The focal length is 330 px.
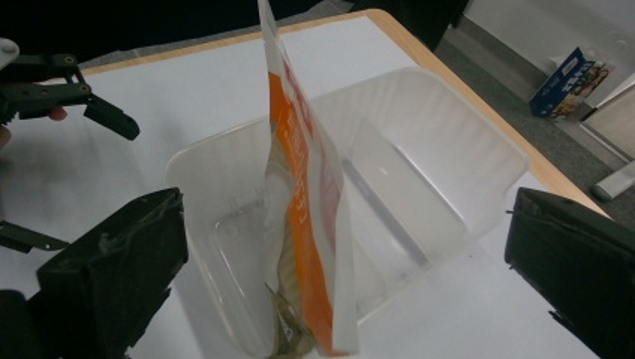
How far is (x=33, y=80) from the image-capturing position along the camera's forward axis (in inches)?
8.98

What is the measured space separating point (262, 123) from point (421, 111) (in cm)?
15.5

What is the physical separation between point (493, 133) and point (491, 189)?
0.047m

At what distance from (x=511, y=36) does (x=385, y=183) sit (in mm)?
1612

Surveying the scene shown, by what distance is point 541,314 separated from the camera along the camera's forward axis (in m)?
0.268

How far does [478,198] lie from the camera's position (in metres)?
0.282

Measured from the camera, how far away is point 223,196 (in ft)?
0.868

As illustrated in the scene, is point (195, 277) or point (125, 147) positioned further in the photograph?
point (125, 147)

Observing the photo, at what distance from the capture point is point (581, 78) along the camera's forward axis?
123.2cm

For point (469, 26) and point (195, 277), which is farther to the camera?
point (469, 26)

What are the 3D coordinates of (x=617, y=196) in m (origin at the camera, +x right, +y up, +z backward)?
(1.124, -0.066, -1.208)

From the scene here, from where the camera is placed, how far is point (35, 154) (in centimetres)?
29.4

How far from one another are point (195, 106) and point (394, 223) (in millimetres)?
238

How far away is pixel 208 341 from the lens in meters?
0.232

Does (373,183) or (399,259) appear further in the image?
(373,183)

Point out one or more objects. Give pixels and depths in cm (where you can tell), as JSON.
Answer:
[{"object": "bag", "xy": [295, 186]}, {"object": "container", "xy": [451, 150], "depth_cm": 29.0}]

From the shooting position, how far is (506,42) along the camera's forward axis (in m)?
1.529

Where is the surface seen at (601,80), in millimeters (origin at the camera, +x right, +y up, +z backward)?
(1093, 382, -1243)
